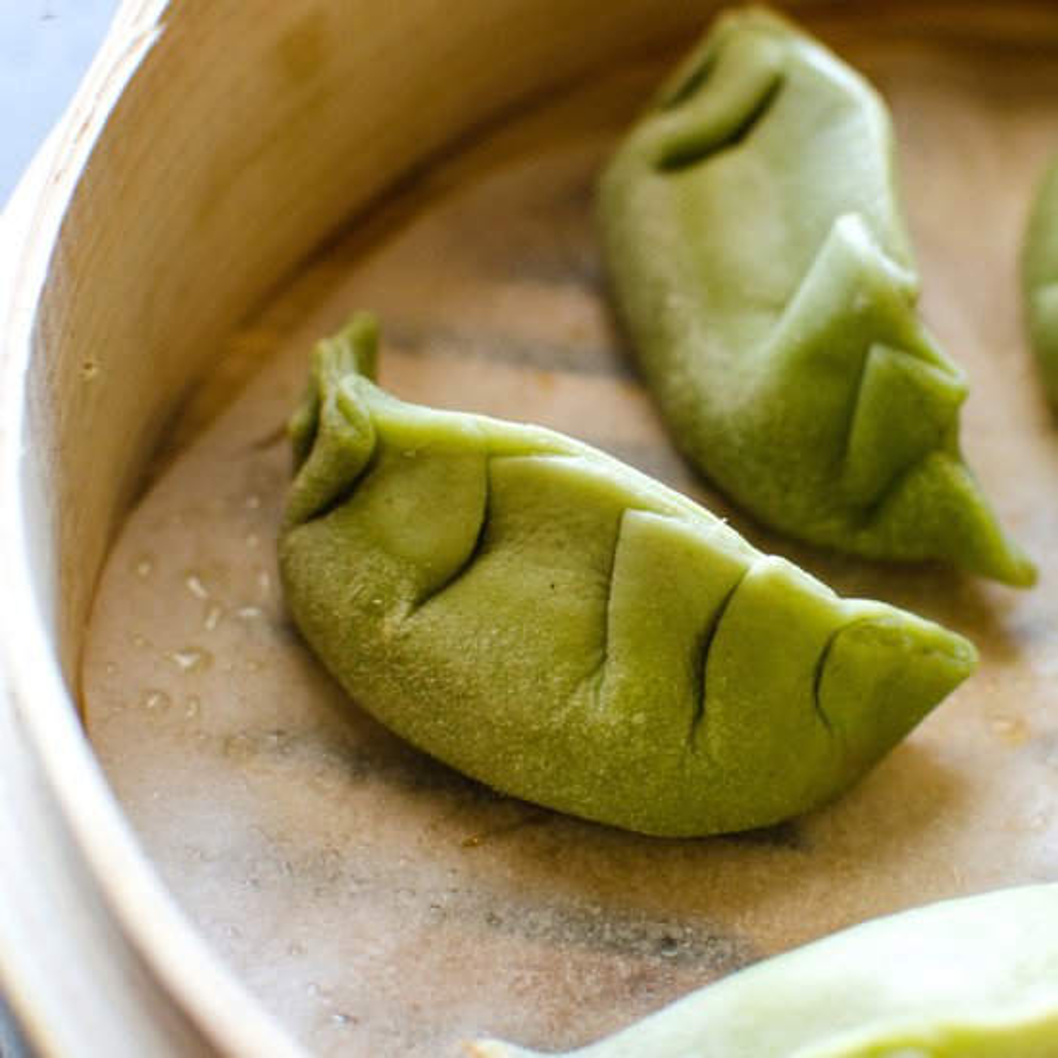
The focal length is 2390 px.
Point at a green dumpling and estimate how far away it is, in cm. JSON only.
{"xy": [579, 618], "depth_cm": 26.4}
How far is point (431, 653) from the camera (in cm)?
26.5
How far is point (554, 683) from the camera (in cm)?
26.2
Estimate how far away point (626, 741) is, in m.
0.261
